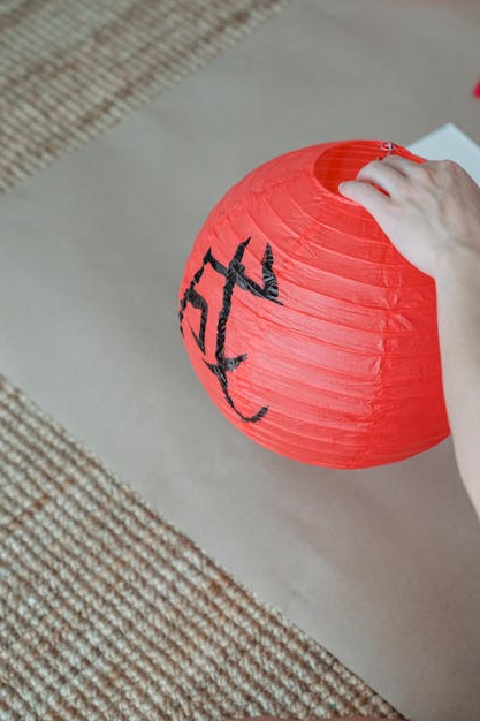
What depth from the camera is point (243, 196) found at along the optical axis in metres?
0.94

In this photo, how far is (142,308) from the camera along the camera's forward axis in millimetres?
1306

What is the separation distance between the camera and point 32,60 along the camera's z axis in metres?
1.64

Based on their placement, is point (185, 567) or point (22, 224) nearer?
point (185, 567)

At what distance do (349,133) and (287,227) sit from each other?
0.65 meters

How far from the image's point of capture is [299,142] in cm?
146

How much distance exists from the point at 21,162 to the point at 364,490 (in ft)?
2.58

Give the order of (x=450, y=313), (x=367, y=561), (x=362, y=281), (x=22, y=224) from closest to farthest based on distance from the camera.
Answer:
(x=450, y=313)
(x=362, y=281)
(x=367, y=561)
(x=22, y=224)

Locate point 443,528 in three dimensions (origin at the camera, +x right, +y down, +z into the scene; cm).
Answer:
(24, 20, 111)

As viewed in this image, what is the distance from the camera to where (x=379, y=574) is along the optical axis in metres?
1.08

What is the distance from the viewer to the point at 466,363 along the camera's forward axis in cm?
64

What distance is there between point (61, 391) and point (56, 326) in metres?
0.11

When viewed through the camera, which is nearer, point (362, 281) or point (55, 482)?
point (362, 281)

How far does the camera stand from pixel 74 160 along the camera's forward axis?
58.7 inches

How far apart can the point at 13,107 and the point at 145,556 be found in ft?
2.81

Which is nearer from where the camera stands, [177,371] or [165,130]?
[177,371]

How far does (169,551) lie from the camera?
1124mm

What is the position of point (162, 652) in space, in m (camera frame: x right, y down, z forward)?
(-0.09, 0.33, 1.06)

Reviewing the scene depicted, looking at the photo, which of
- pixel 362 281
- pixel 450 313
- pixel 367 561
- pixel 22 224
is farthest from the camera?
pixel 22 224

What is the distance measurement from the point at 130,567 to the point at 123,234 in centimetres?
51

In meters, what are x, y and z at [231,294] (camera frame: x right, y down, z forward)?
(-0.01, -0.07, 0.91)

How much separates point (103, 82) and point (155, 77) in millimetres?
93

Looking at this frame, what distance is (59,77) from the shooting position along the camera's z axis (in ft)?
5.30
